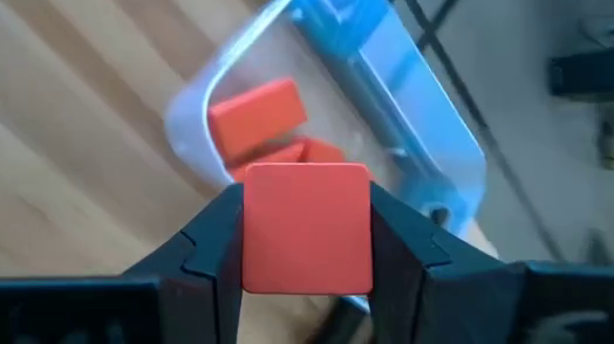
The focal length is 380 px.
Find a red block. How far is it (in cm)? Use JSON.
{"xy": [306, 199], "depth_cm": 8.7}
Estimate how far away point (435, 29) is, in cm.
194.2
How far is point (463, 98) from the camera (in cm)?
205.9
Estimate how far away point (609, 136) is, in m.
3.132
